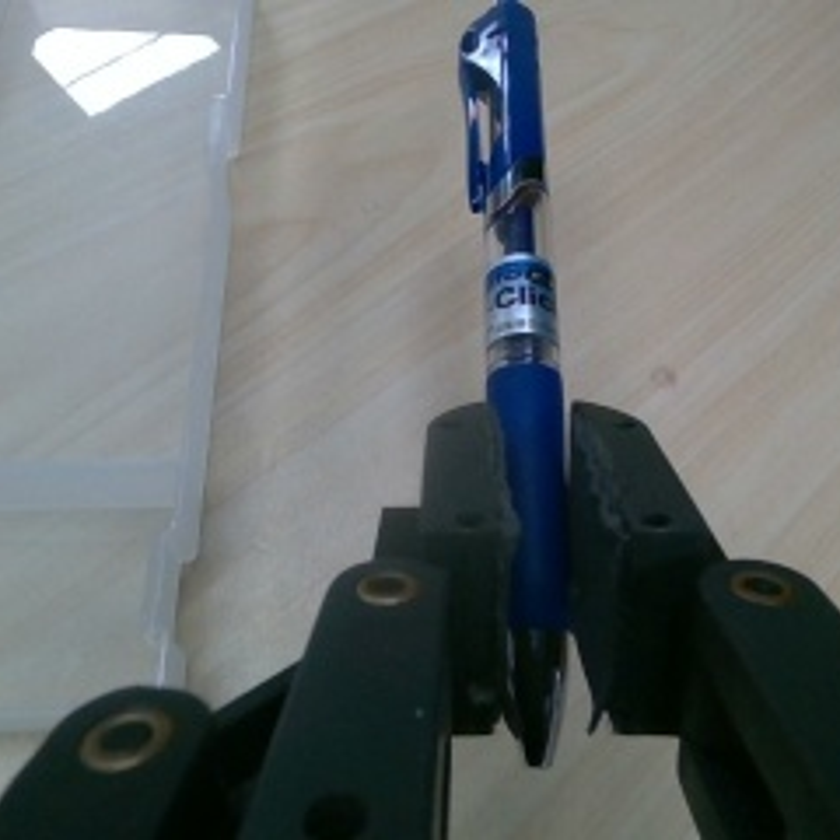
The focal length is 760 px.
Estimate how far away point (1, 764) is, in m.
0.128
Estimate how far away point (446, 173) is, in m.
0.204
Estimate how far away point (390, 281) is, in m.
0.185
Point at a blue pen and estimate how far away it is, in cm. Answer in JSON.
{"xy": [498, 47], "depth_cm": 14.8}
